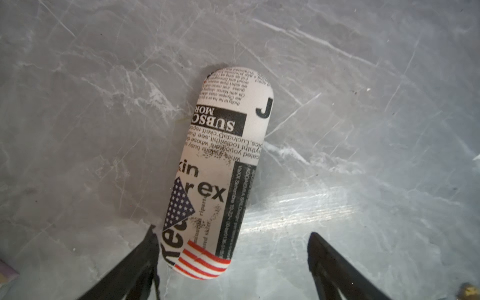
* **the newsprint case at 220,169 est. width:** 56 mm
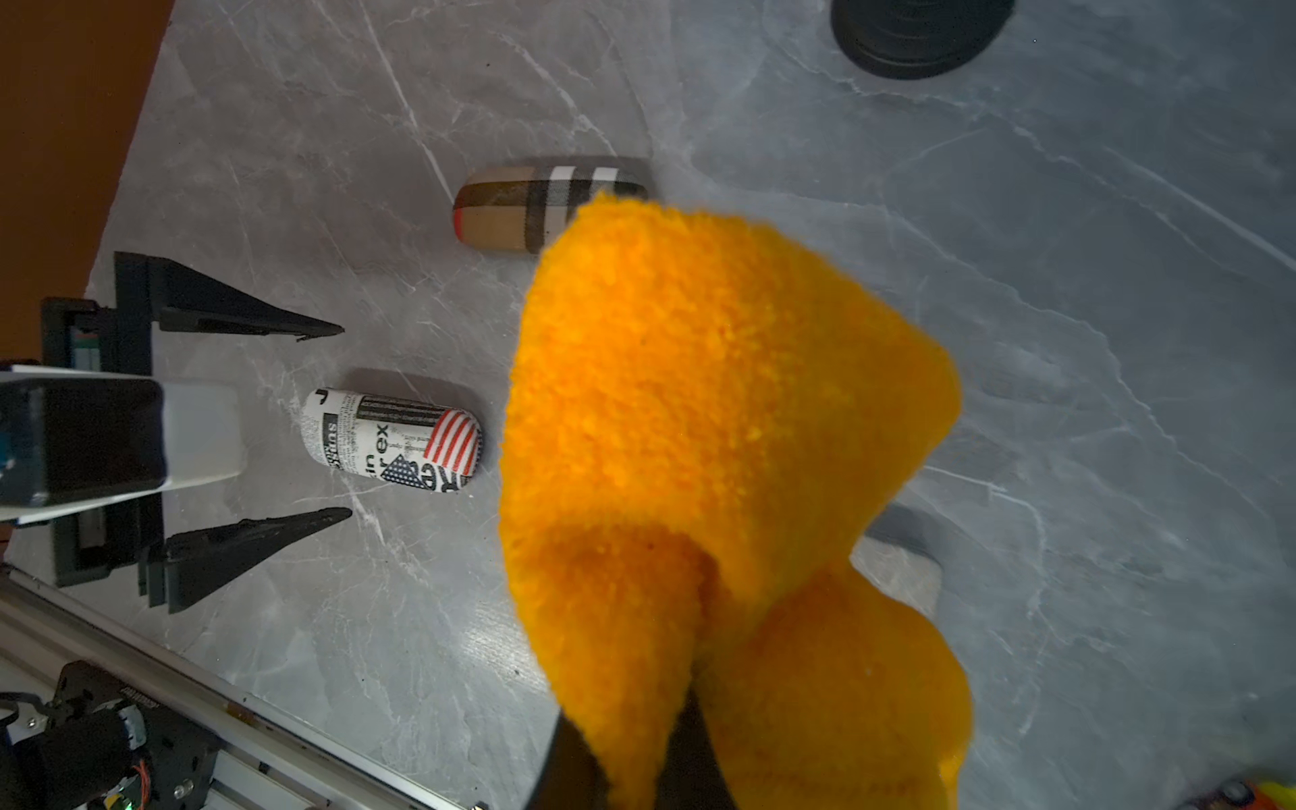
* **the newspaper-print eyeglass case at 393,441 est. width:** 60 mm
